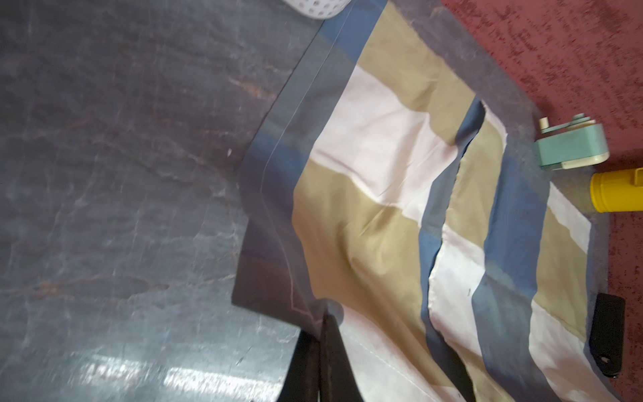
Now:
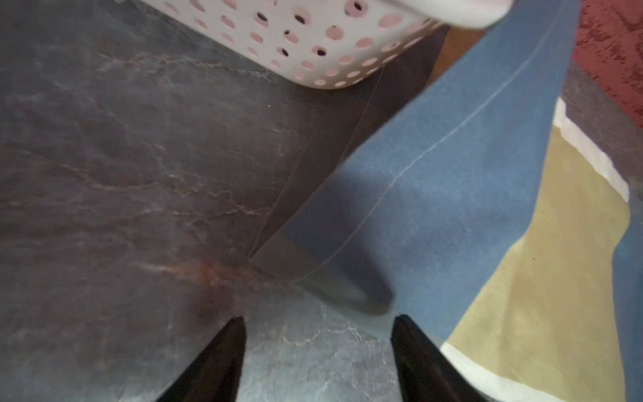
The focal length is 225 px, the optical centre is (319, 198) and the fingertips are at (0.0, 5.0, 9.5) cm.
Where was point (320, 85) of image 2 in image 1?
[316, 16]
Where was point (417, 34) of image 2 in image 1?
out of view
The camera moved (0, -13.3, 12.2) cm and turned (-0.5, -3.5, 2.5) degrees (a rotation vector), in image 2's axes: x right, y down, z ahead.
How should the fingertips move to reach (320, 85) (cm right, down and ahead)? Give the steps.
In image 1: (316, 16)
Lens distortion: small, but non-square pixels can throw off triangulation
Depth ≈ 12.0 cm
Right of the camera ≈ 0.1 cm
Down from the camera ≈ -5.6 cm
Offset = (right, down, depth) − fingertips = (0.1, -5.6, 12.0) − (0.0, 5.0, 9.5) = (0.1, -10.6, 2.5) cm
Between the fingers? no
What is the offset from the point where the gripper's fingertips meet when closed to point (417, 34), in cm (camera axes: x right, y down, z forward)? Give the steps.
In image 1: out of view, so can't triangulate
Depth ≈ 7.7 cm
Right of the camera ≈ 3.3 cm
Down from the camera ≈ -5.3 cm
Offset = (right, down, depth) − fingertips = (3.3, -5.3, 7.7) − (0.0, 5.0, 9.5) = (3.3, -10.3, -1.8) cm
Between the fingers? no
